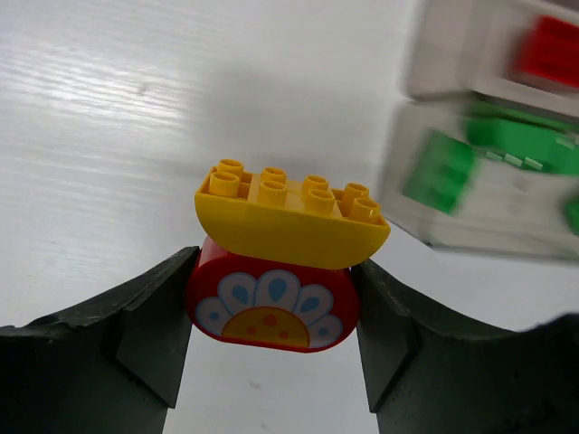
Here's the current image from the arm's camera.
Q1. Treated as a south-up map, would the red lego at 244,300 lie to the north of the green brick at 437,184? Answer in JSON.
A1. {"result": "yes"}

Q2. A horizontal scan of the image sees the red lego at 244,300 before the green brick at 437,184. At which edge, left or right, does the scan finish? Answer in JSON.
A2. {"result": "right"}

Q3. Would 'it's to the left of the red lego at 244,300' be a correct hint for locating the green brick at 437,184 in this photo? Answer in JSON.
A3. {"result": "no"}

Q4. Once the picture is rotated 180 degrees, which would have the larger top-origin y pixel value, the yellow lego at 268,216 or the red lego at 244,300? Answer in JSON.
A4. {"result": "the yellow lego"}

